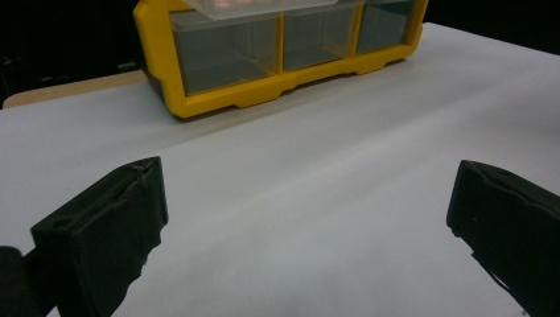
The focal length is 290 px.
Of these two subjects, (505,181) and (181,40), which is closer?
(505,181)

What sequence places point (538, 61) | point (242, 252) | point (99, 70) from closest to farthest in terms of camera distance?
point (242, 252) → point (538, 61) → point (99, 70)

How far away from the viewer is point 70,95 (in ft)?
1.21

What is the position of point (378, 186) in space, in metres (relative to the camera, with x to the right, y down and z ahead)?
(0.083, 0.024, 0.237)

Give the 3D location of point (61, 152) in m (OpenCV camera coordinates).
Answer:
(-0.203, -0.005, 0.265)

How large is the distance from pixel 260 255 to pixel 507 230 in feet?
0.47

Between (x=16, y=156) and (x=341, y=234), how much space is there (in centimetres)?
29.4

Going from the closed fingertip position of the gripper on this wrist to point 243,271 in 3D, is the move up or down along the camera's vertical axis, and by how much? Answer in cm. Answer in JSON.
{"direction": "down", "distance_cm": 6.4}

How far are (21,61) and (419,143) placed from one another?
1.44 metres

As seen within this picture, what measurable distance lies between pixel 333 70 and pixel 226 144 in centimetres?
19.7

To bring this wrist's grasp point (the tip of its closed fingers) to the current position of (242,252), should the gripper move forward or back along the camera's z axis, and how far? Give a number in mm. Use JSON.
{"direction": "forward", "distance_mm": 74}

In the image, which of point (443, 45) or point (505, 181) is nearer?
point (505, 181)

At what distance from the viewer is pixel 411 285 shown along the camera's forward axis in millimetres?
171

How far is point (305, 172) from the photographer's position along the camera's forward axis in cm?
25.0

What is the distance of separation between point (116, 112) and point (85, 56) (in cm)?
113.0

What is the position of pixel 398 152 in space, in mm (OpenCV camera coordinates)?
(115, -5, 275)

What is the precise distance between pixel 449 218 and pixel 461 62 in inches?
19.24

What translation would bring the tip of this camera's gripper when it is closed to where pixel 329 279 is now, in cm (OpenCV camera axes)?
(2.0, 6.7, 6.1)

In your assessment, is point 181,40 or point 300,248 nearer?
point 300,248

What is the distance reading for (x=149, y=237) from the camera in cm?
8.0

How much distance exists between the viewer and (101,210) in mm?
63

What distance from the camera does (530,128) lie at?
0.31 meters

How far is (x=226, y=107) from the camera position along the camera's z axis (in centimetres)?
33.4

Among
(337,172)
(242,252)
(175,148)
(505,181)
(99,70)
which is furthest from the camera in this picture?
(99,70)

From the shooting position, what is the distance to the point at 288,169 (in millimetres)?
252

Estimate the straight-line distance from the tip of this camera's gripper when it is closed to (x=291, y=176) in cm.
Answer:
13.3

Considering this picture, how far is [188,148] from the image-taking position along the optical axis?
27.3 centimetres
